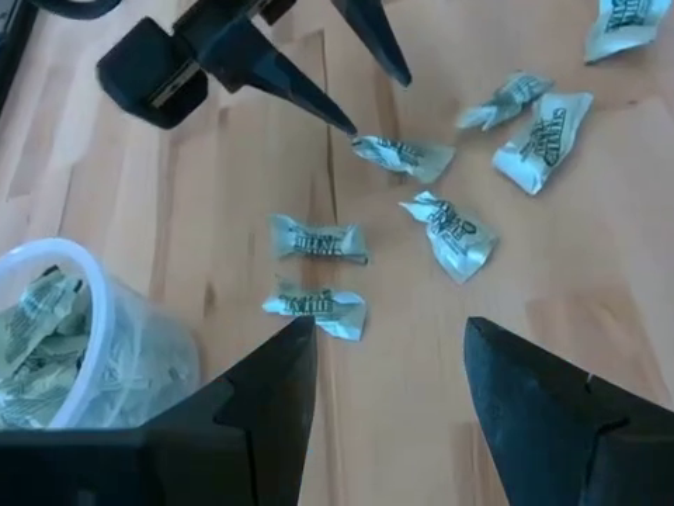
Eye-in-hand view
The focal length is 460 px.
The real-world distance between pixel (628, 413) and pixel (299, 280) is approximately 20.2 cm.
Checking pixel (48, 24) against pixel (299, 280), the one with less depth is pixel (299, 280).
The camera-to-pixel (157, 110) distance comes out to 23.2 cm.
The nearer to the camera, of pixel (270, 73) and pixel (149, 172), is pixel (270, 73).
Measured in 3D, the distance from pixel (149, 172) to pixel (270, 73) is 16.7 cm.
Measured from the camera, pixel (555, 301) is 19.8 cm away.
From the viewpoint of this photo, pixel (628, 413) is 6.0 cm away.
